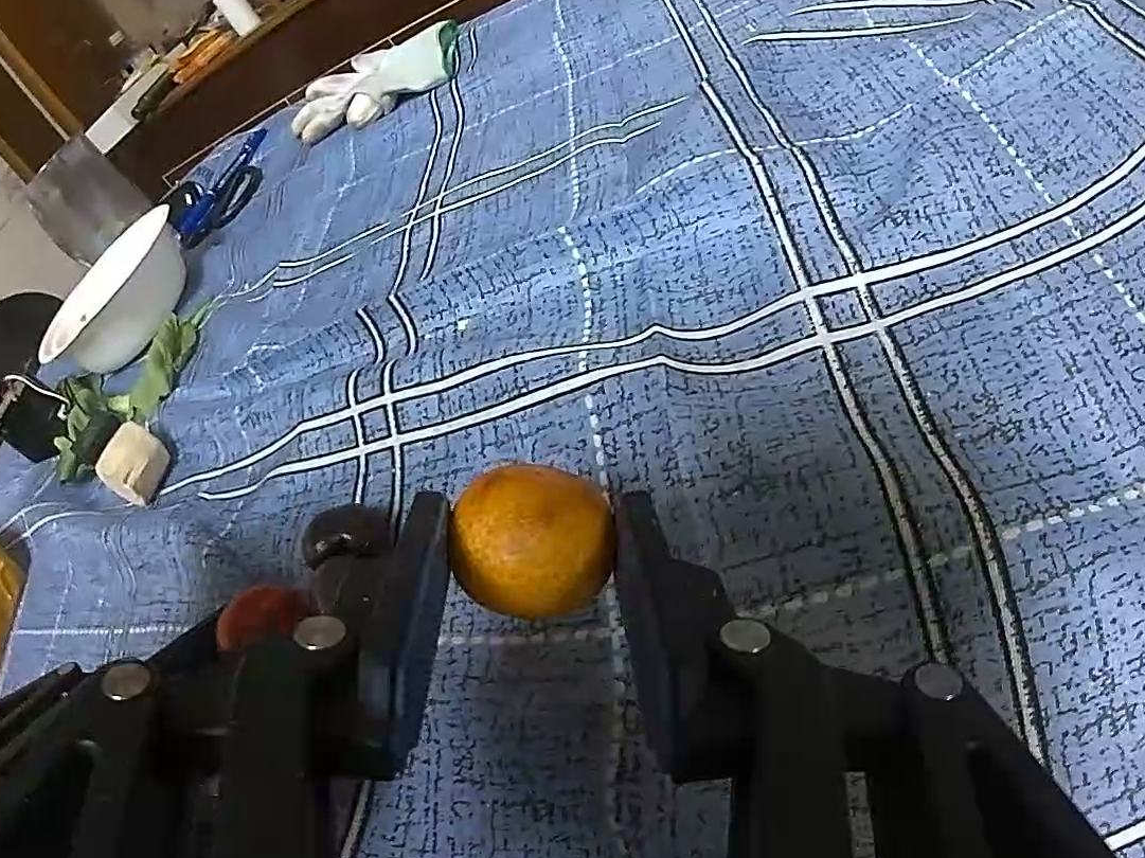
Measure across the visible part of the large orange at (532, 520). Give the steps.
Physical span: about 2.8 cm
Endpoints: (532, 465), (532, 619)
Span in the image = 619 - 465 = 154 px
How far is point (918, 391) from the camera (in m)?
0.135
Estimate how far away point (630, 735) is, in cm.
11.9
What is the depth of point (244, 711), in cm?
5.9
